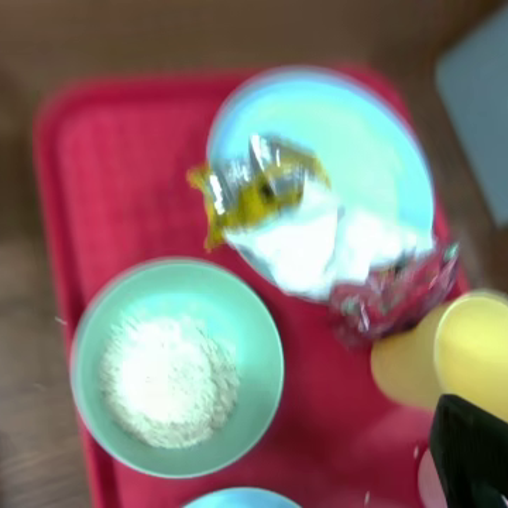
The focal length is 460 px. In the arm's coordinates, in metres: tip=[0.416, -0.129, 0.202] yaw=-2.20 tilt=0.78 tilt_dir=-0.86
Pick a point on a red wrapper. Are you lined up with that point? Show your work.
Red wrapper: at (380, 305)
Where the gripper would land, going straight down: (141, 402)
Error right in the image ≈ 0.141 m
Error up in the image ≈ 0.058 m
Image right, in the arm's axes = (cos(yaw), sin(yaw)) = (cos(-2.20), sin(-2.20)) = (-0.589, -0.808)
Image up, in the arm's axes = (-sin(yaw), cos(yaw)) = (0.808, -0.589)
Move = error right * image right + error up * image up = 0.141 * (-0.589, -0.808) + 0.058 * (0.808, -0.589) = (-0.036, -0.148) m
Target = tip + move = (0.416, -0.129) + (-0.036, -0.148) = (0.380, -0.277) m
Length of the move = sqrt((-0.036)^2 + (-0.148)^2) = 0.152 m
Lined up (within 0.02 m)? 0.152 >= 0.02, so no
